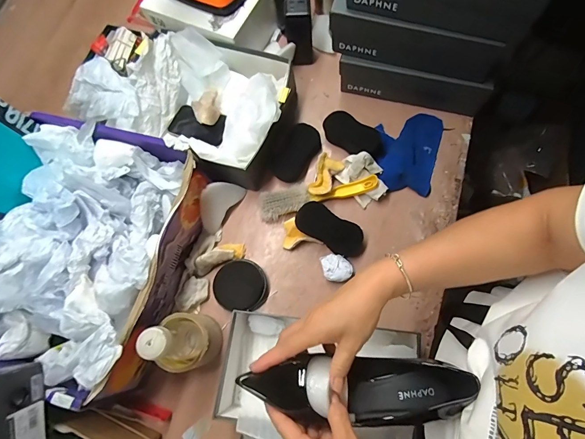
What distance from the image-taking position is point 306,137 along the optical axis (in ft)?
2.304

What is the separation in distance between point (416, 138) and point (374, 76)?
0.152m

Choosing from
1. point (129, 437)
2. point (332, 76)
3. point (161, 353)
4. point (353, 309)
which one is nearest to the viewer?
point (353, 309)

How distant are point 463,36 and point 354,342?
0.510 meters

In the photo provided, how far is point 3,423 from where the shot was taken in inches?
17.19

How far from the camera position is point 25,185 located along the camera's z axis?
0.606 meters

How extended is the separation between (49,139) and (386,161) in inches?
22.97

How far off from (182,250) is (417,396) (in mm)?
439

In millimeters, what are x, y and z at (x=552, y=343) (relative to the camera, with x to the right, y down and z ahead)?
(179, 85, 219)

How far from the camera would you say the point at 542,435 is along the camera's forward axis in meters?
0.208

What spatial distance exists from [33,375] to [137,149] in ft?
1.116

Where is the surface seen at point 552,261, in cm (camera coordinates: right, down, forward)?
(26.6, 4.3, 32.4)

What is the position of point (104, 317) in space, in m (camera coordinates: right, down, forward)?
(-0.265, 0.140, 0.523)

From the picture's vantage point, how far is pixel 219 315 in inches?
25.07

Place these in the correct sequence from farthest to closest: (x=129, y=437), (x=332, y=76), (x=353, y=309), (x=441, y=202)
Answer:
(x=332, y=76)
(x=441, y=202)
(x=129, y=437)
(x=353, y=309)

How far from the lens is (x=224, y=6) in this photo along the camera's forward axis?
686 millimetres

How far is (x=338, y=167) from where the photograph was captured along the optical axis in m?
0.684

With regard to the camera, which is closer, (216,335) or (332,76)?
(216,335)

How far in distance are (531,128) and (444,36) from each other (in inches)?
26.55

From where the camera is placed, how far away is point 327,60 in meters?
0.775

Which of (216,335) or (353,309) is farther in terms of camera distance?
(216,335)

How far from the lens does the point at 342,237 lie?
0.630m
